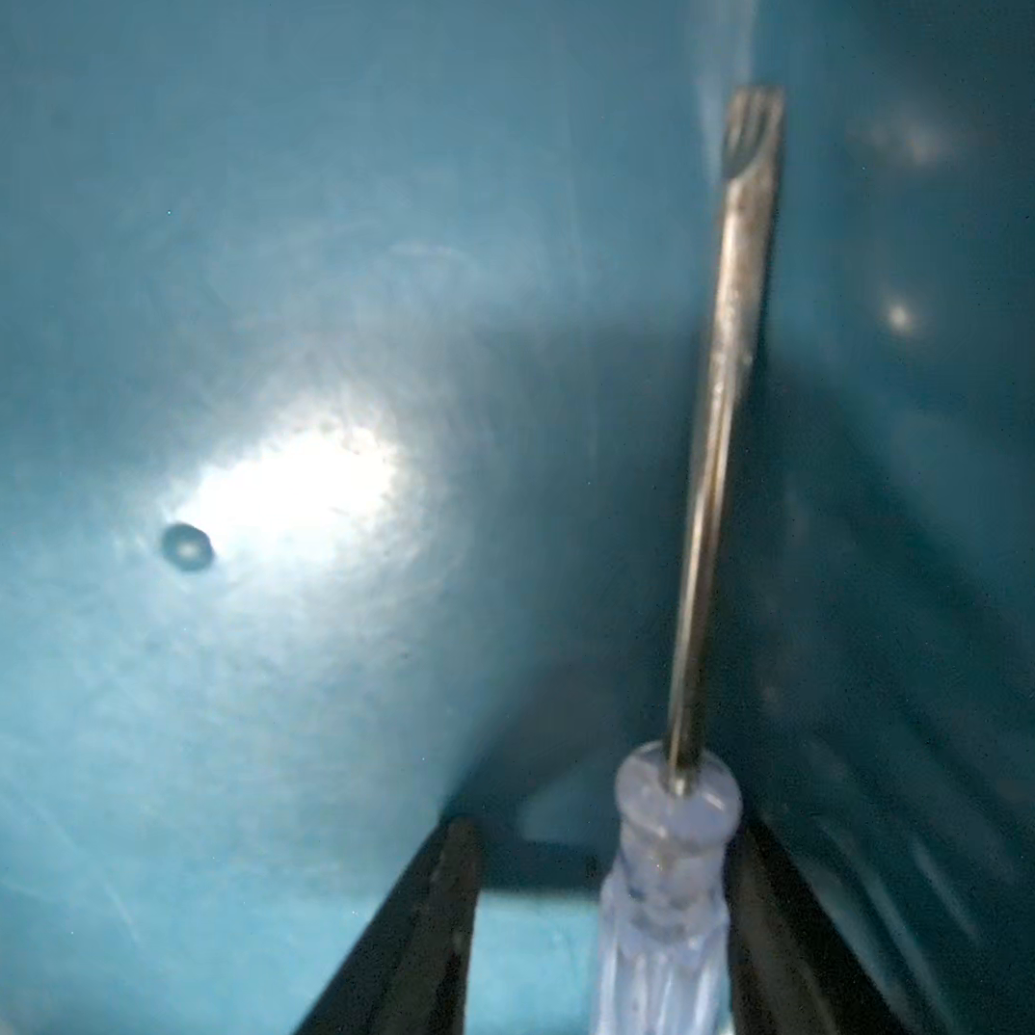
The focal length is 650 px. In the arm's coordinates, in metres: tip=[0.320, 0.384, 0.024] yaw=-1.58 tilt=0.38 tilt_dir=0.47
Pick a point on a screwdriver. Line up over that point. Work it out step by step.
Screwdriver: at (657, 957)
Going straight down, the gripper lands at: (607, 855)
Offset right in the image ≈ 0.009 m
Offset up in the image ≈ -0.008 m
Image right, in the arm's axes = (cos(yaw), sin(yaw)) = (cos(-1.58), sin(-1.58)) = (-0.009, -1.000)
Image up, in the arm's axes = (-sin(yaw), cos(yaw)) = (1.000, -0.009)
Move = offset right × image right + offset up × image up = 0.009 × (-0.009, -1.000) + (-0.008) × (1.000, -0.009) = (-0.008, -0.009) m
Goal = tip + move = (0.320, 0.384) + (-0.008, -0.009) = (0.312, 0.375) m
Distance to move = √((-0.008)² + (-0.009)²) = 0.012 m
Lined up to begin with (within 0.02 m)? 0.012 < 0.02, so yes
